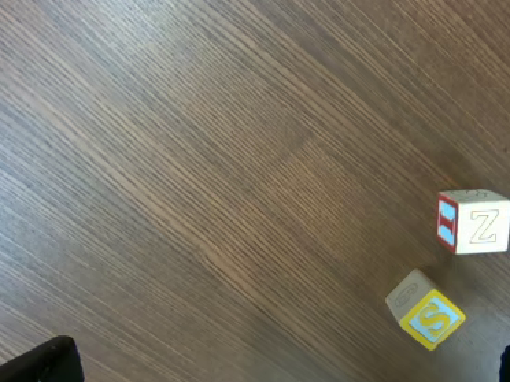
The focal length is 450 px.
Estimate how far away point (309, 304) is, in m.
0.279
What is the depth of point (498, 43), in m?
0.252
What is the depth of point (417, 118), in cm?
25.8
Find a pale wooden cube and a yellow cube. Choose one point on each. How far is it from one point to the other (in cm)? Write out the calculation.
Pale wooden cube: pixel (473, 221), depth ~ 24.3 cm
Yellow cube: pixel (428, 316), depth ~ 25.4 cm
Offset in the image plane ~ 5.9 cm
Depth offset = 25.4 - 24.3 = 1.1 cm
Straight-line distance = sqrt(offset in the image plane**2 + depth offset**2) = sqrt(5.9**2 + 1.1**2) = 6.0 cm
